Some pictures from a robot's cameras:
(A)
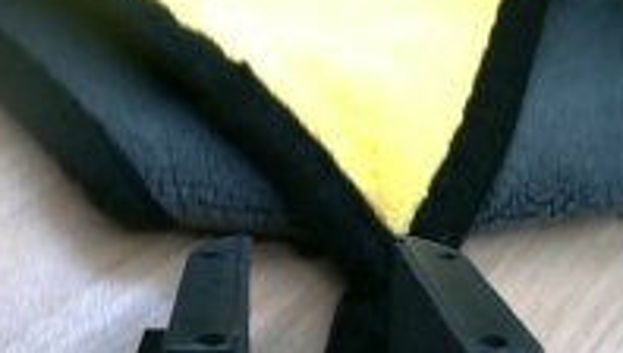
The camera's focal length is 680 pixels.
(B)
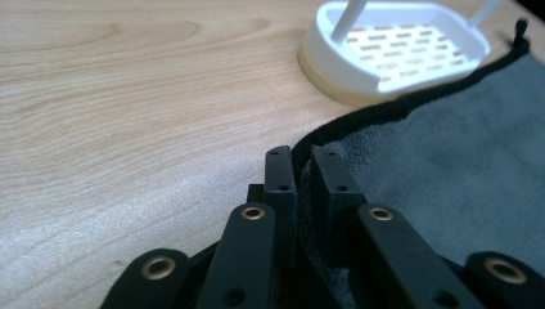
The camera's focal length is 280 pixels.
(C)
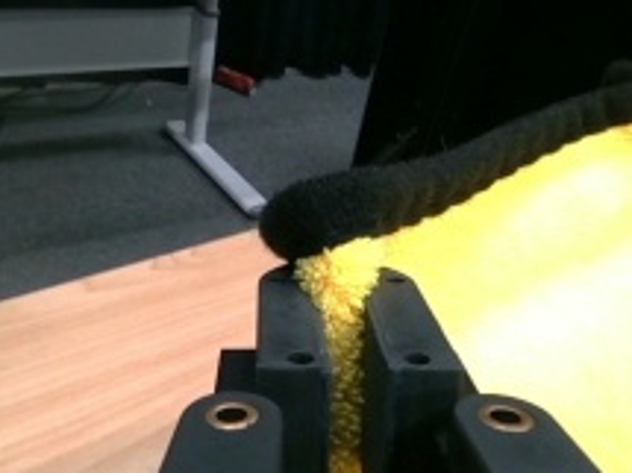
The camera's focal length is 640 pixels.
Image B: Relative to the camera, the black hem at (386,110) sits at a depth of 16 cm.
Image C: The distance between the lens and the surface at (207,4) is 159 cm.
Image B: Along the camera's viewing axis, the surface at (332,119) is 15 cm out.
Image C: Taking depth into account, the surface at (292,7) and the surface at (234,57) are 27 cm apart.
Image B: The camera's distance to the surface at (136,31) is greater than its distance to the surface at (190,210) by 4 cm.
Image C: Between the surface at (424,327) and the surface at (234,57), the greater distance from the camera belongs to the surface at (234,57).
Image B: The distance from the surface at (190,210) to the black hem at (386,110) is 12 cm.
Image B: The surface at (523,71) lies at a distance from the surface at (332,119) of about 24 cm.
